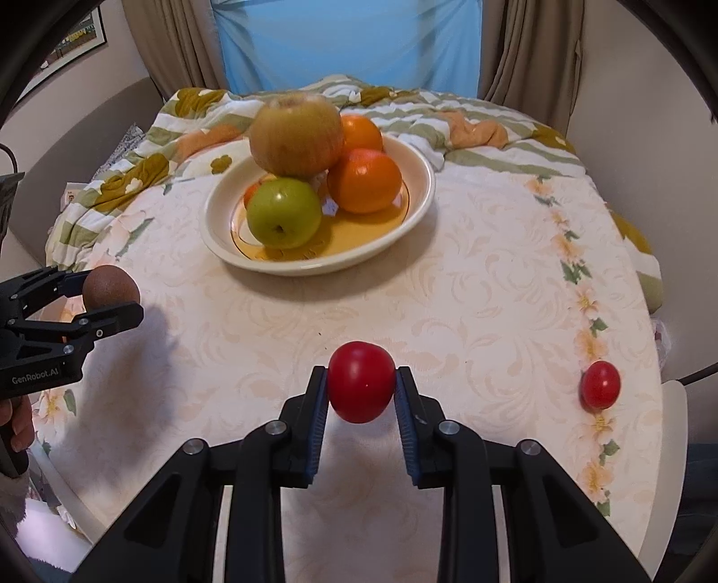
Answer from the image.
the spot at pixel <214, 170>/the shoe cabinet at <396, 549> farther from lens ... Shoe cabinet not found.
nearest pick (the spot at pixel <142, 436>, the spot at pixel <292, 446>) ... The spot at pixel <292, 446>.
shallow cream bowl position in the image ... <418, 202>
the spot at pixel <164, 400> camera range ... 0.155 m.
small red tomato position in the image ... <361, 381>
